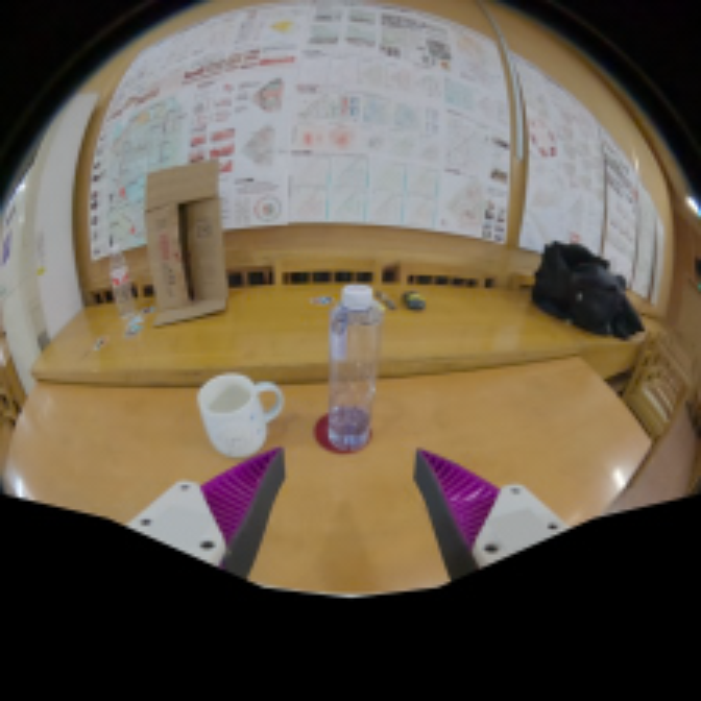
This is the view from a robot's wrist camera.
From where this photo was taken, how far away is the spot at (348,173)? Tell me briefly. Around 72.6 cm.
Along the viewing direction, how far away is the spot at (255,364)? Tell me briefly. Roughly 47.4 cm.
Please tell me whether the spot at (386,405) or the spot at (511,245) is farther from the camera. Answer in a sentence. The spot at (511,245) lies farther out.
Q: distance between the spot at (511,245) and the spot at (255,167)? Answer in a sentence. My estimate is 100.9 cm.
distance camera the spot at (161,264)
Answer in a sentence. I'd estimate 57.5 cm.
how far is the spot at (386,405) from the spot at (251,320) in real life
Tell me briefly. Somewhere around 37.0 cm.
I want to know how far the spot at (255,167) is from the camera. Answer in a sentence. It's 66.0 cm away.
